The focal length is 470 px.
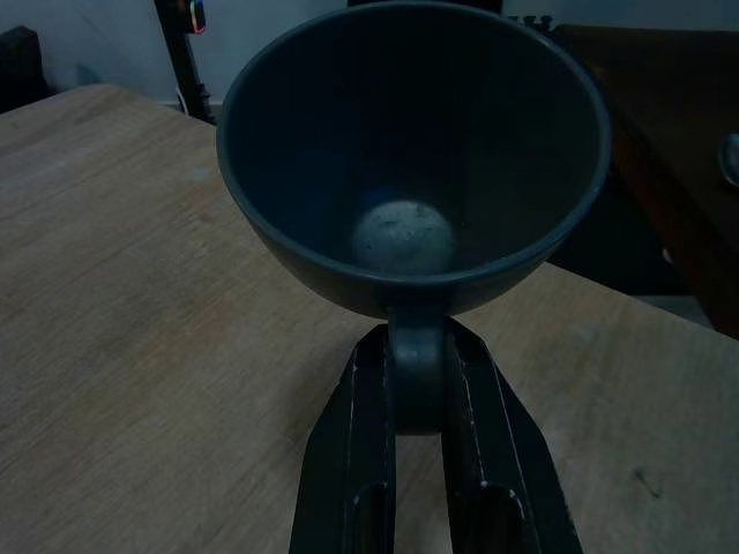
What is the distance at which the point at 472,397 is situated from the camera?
0.08 metres

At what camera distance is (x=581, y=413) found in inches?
7.98

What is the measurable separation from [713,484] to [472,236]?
0.14 metres

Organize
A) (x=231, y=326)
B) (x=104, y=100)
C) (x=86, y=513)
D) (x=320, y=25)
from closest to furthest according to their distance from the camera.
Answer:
(x=320, y=25)
(x=86, y=513)
(x=231, y=326)
(x=104, y=100)

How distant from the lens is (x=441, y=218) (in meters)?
0.17

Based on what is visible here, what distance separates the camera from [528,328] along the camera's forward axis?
236 millimetres

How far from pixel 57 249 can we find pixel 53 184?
0.233 feet

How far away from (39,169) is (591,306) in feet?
1.19

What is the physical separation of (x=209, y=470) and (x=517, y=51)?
18.0cm

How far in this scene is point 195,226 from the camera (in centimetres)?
28.2

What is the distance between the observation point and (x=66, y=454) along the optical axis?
0.608ft

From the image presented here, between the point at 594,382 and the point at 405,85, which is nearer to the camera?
the point at 405,85

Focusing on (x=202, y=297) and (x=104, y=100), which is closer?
(x=202, y=297)

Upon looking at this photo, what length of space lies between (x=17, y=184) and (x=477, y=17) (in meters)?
0.32

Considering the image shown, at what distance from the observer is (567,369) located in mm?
219

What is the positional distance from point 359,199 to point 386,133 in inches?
0.98

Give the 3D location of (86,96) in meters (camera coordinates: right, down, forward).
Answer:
(-0.246, -0.151, 0.395)

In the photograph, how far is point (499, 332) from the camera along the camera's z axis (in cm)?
23.4

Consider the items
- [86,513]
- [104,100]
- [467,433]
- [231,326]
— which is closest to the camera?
[467,433]

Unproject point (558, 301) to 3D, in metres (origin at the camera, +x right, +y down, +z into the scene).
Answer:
(0.096, 0.014, 0.248)

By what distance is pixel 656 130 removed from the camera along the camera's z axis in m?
0.47

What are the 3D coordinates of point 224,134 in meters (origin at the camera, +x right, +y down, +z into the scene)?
(-0.034, -0.031, 0.104)

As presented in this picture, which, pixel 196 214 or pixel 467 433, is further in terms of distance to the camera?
pixel 196 214
